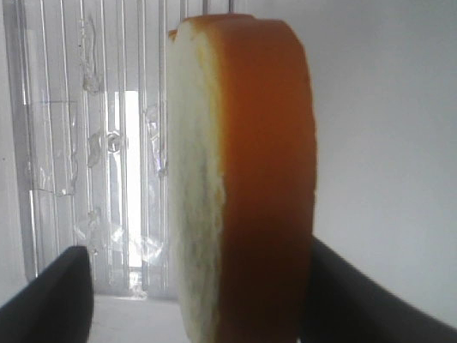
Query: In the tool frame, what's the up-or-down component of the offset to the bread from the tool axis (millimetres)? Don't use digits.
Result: Forty-four millimetres up.
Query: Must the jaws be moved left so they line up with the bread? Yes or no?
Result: No.
